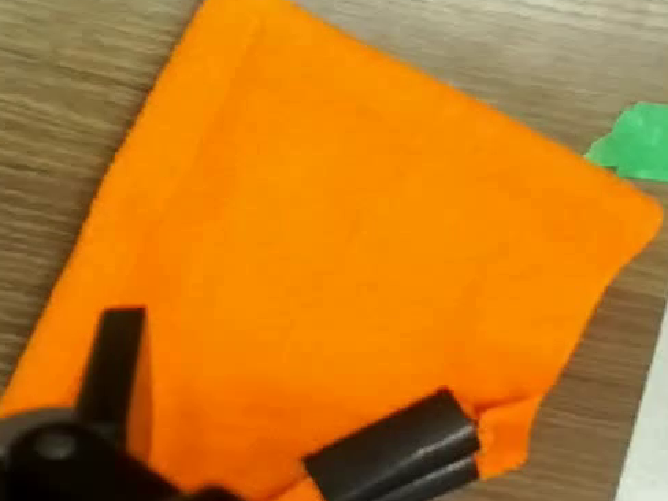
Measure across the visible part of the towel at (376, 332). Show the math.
Actual size ~ 16.7 cm
Endpoints: (103, 183), (532, 417)
Apparent size = sqrt((532 - 103)**2 + (417 - 183)**2) = 489 px
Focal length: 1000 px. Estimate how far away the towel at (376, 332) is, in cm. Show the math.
Depth = focal length * actual size / apparent size = 1000 * 16.7 / 489 = 34.2 cm
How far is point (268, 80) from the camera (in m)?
0.32
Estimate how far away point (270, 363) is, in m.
0.33
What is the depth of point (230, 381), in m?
0.33
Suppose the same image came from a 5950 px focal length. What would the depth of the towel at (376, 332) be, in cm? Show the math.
Depth = focal length * actual size / apparent size = 5950 * 16.7 / 489 = 203.2 cm
